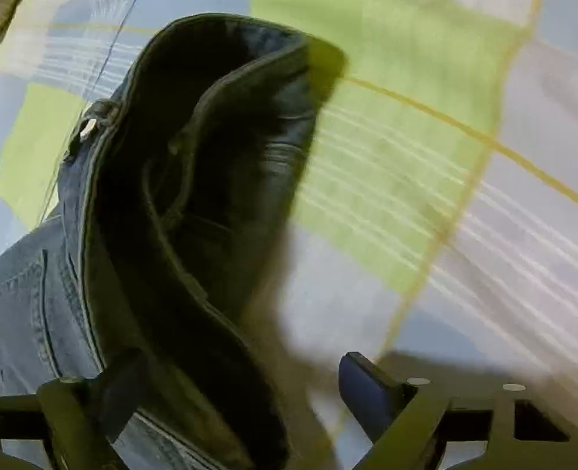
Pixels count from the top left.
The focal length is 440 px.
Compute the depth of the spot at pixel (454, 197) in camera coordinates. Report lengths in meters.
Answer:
0.161 m
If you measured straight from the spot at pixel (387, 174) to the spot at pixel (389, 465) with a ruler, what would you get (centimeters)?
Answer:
13.1 cm
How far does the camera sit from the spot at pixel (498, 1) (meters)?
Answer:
0.158 m
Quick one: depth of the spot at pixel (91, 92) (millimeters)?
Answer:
338 mm
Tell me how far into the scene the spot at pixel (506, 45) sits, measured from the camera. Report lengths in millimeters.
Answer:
154 mm
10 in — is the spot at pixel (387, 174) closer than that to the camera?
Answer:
Yep
